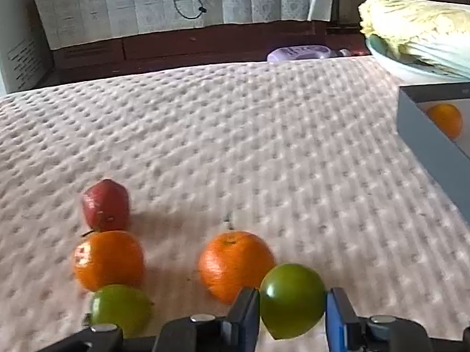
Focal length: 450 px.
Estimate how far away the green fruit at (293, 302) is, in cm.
15.8
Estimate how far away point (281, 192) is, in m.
0.31
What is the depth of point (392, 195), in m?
0.30
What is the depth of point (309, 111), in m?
0.41
